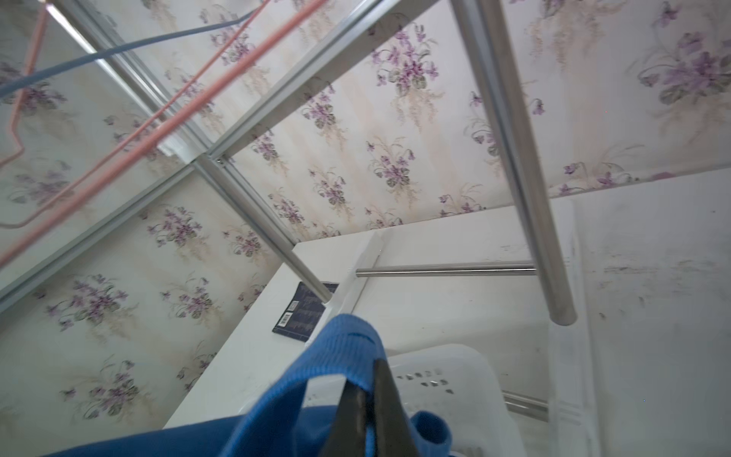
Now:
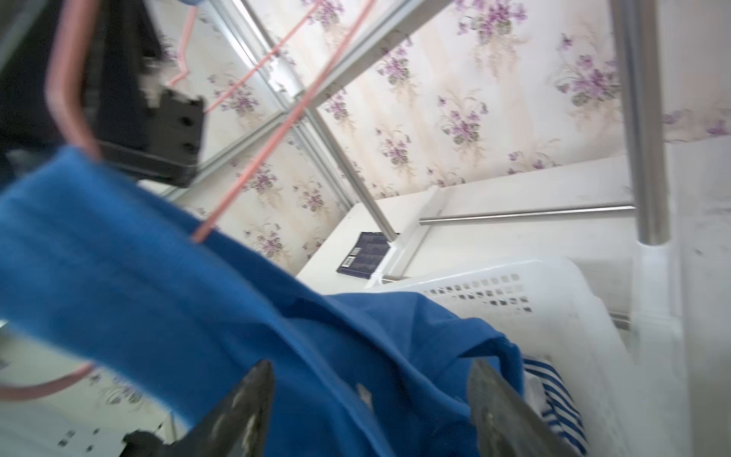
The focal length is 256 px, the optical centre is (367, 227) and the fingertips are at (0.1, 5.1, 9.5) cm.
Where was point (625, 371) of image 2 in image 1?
out of view
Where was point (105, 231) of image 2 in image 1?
out of view
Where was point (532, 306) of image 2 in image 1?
[457, 397]
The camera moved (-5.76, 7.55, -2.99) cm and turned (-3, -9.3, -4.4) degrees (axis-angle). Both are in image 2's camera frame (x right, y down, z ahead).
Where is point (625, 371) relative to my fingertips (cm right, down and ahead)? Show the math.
In image 1: out of view, so can't triangulate
Depth ≈ 16.2 cm
Right of the camera ≈ 16.3 cm
Down from the camera ≈ 8.6 cm
From the fingertips = (right, down, depth) − fingertips = (16.3, 8.6, 16.2) − (0.1, 5.1, 9.5) = (16.2, 3.5, 6.7) cm
Is that point where the fingertips would close? no
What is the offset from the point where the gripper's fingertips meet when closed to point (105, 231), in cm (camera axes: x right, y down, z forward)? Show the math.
In image 1: out of view, so can't triangulate
Depth ≈ 7.6 cm
Right of the camera = (x − centre x) × depth / focal length = (105 − 367) × 7.6 / 256 = -7.8 cm
Down from the camera = (y − centre y) × depth / focal length = (231 − 227) × 7.6 / 256 = 0.1 cm
From the fingertips = (right, down, depth) − fingertips = (-7.8, 0.1, 7.6) − (0.1, 5.1, 9.5) = (-7.9, -5.0, -1.9) cm
Is that point where the fingertips would close? no
